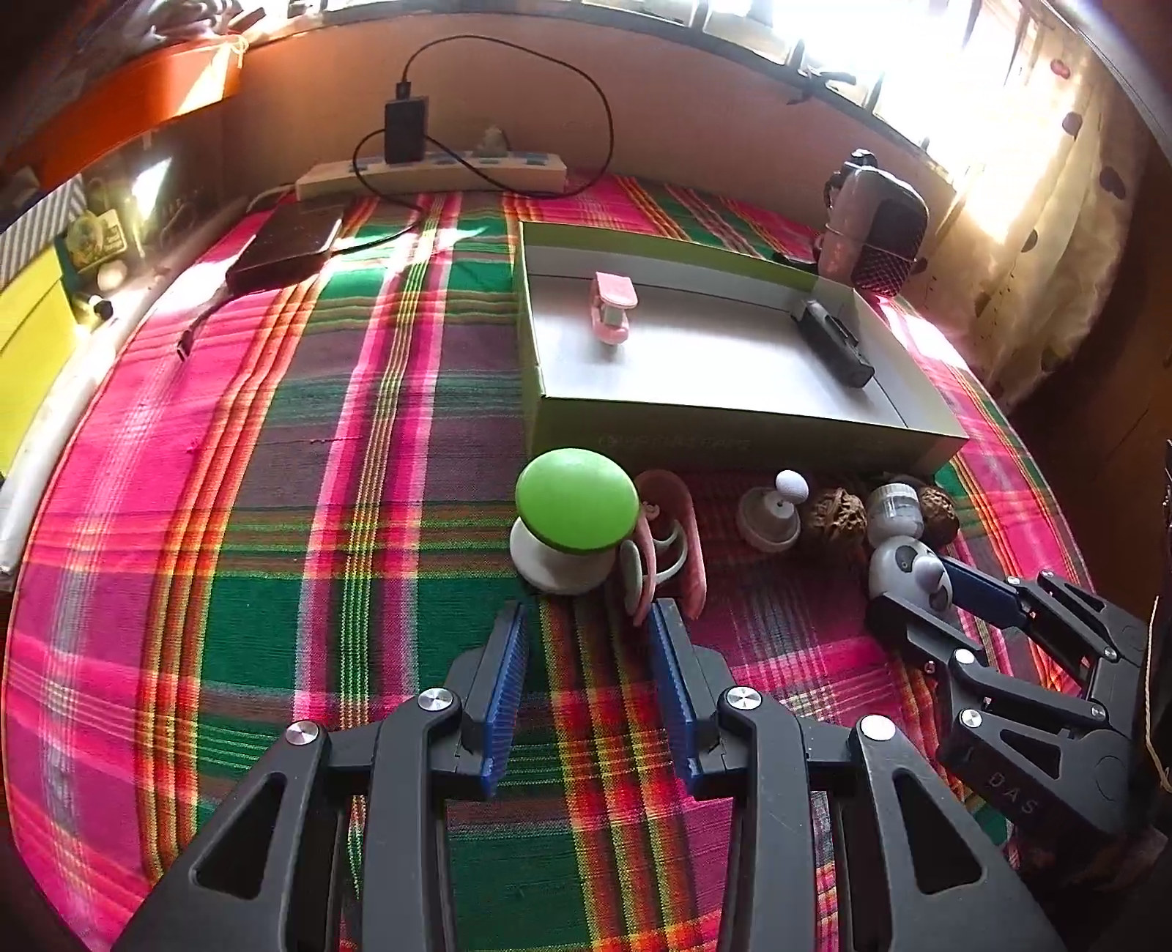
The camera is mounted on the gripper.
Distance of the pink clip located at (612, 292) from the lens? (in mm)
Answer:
That's 194 mm.
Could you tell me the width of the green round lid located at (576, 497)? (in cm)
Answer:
My estimate is 3.3 cm.
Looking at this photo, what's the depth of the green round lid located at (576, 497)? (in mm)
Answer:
Close to 118 mm.
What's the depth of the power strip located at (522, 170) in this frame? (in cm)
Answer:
32.3 cm, roughly.
